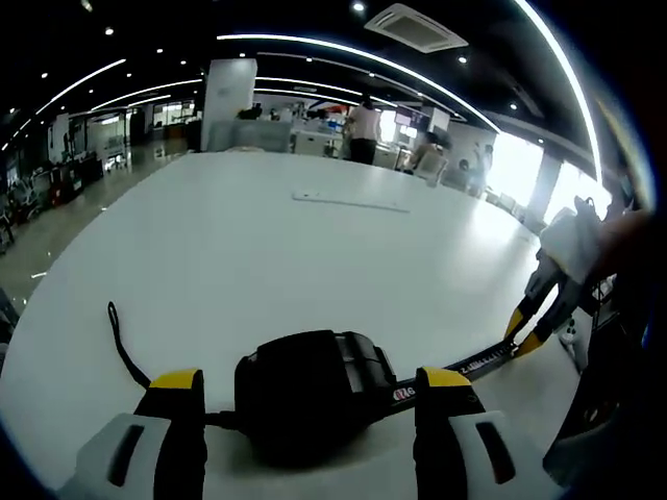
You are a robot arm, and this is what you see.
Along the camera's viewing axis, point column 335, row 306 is 224 mm out.
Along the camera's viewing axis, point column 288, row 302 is 218 mm out.
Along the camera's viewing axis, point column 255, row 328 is 185 mm out.
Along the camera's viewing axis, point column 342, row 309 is 222 mm out.
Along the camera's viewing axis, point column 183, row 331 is 163 mm out.
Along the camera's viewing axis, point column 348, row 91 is 4480 mm out.
